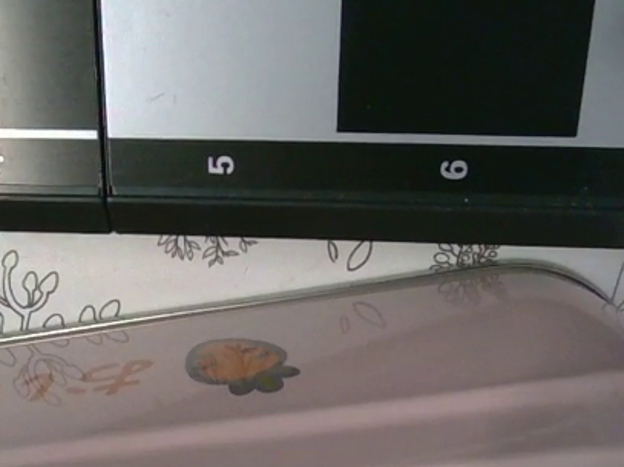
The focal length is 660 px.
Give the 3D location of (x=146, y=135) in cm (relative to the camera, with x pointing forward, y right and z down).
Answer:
(9.0, -2.3, -1.3)

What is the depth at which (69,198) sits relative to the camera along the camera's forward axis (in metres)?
0.09

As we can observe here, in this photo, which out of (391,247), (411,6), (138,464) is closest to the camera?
(138,464)

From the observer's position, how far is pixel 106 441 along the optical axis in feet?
0.23

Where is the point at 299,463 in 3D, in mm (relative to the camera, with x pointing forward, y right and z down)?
(62, -1, 22)

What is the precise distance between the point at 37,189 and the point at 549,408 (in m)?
0.07

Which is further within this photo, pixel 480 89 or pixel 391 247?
pixel 391 247

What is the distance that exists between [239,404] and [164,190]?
3.3cm

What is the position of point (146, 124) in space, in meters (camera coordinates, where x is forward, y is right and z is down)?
(0.090, -0.023, -0.015)

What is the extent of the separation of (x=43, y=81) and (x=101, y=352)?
4.1 cm

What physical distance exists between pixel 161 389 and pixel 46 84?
0.04 metres

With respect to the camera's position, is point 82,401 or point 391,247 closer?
point 82,401

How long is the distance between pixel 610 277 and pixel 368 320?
43 millimetres

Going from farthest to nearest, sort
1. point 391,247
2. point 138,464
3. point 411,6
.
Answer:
point 391,247 > point 411,6 > point 138,464

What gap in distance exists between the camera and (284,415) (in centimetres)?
7.2

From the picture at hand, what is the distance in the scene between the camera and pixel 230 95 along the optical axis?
89mm

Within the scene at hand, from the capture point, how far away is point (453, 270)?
110 mm

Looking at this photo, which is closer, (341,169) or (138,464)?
(138,464)

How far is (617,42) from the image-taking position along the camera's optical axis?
0.09 m

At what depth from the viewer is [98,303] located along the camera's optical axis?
0.11 m

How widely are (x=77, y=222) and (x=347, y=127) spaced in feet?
0.13

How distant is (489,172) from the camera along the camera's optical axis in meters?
0.09

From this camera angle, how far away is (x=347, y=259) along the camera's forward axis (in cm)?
11.0
